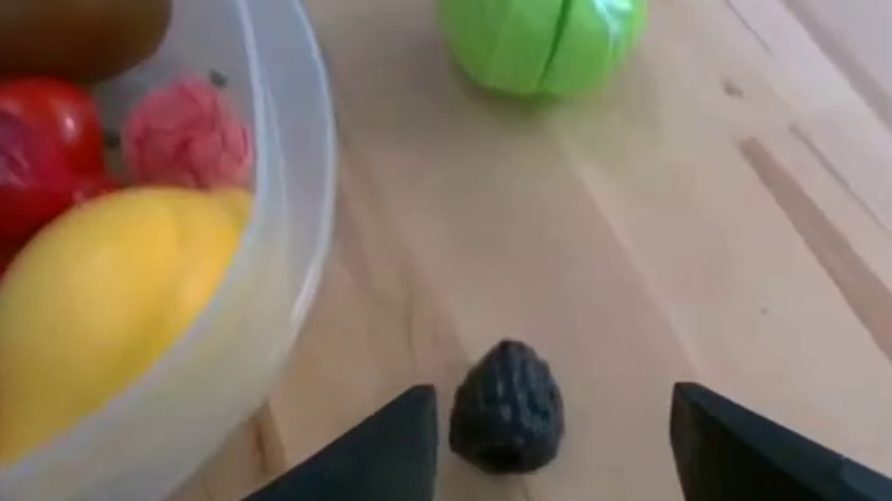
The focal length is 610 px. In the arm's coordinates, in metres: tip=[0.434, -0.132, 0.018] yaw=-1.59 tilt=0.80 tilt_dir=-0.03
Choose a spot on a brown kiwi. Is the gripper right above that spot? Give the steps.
Brown kiwi: pixel (71, 25)
Where the gripper would land: (557, 424)
Error right in the image ≈ -0.104 m
Error up in the image ≈ 0.078 m
Image right, in the arm's axes = (cos(yaw), sin(yaw)) = (cos(-1.59), sin(-1.59)) = (-0.019, -1.000)
Image up, in the arm's axes = (-sin(yaw), cos(yaw)) = (1.000, -0.019)
Move = error right × image right + error up × image up = -0.104 × (-0.019, -1.000) + 0.078 × (1.000, -0.019) = (0.080, 0.103) m
New position = tip + move = (0.434, -0.132) + (0.080, 0.103) = (0.514, -0.029) m
Distance to move = √(0.080² + 0.103²) = 0.130 m
Lined up (within 0.02 m)? 0.130 ≥ 0.02, so no
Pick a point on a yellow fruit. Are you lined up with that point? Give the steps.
Yellow fruit: pixel (108, 286)
Where the gripper would land: (557, 424)
Error right in the image ≈ -0.071 m
Error up in the image ≈ 0.012 m
Image right, in the arm's axes = (cos(yaw), sin(yaw)) = (cos(-1.59), sin(-1.59)) = (-0.019, -1.000)
Image up, in the arm's axes = (-sin(yaw), cos(yaw)) = (1.000, -0.019)
Move = error right × image right + error up × image up = -0.071 × (-0.019, -1.000) + 0.012 × (1.000, -0.019) = (0.013, 0.071) m
New position = tip + move = (0.434, -0.132) + (0.013, 0.071) = (0.447, -0.061) m
Distance to move = √(0.013² + 0.071²) = 0.072 m
Lined up (within 0.02 m)? 0.072 ≥ 0.02, so no
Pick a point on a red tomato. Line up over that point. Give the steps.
Red tomato: pixel (54, 106)
Where the gripper would land: (557, 424)
Error right in the image ≈ -0.102 m
Error up in the image ≈ 0.057 m
Image right, in the arm's axes = (cos(yaw), sin(yaw)) = (cos(-1.59), sin(-1.59)) = (-0.019, -1.000)
Image up, in the arm's axes = (-sin(yaw), cos(yaw)) = (1.000, -0.019)
Move = error right × image right + error up × image up = -0.102 × (-0.019, -1.000) + 0.057 × (1.000, -0.019) = (0.059, 0.101) m
New position = tip + move = (0.434, -0.132) + (0.059, 0.101) = (0.493, -0.031) m
Distance to move = √(0.059² + 0.101²) = 0.117 m
Lined up before moving (within 0.02 m)? 0.117 ≥ 0.02, so no
